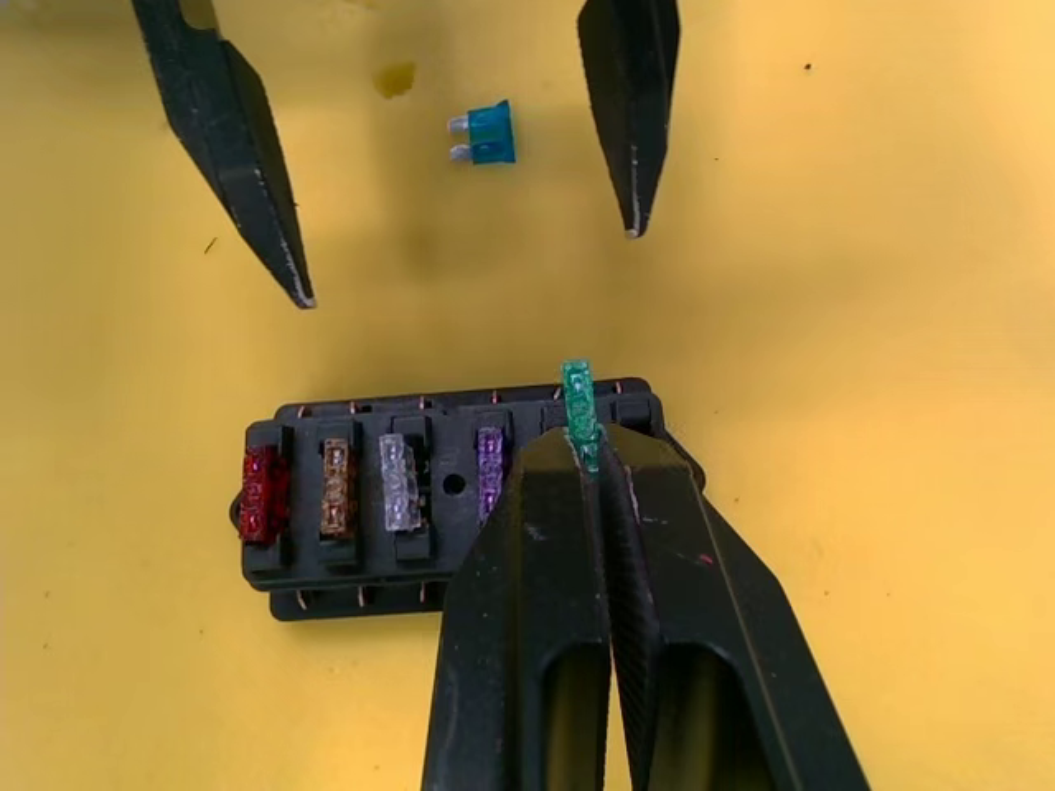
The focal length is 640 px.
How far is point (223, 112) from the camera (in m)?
0.117
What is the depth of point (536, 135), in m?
0.182
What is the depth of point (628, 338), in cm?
16.6
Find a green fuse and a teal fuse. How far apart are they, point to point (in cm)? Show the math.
Green fuse: at (576, 401), depth ≈ 10.3 cm
Teal fuse: at (485, 134), depth ≈ 17.8 cm
Gap across the image ≈ 7.6 cm
Depth gap = 17.8 − 10.3 = 7.5 cm
Distance = √(gap across the image² + depth gap²) = √(7.6² + 7.5²) = 10.7 cm
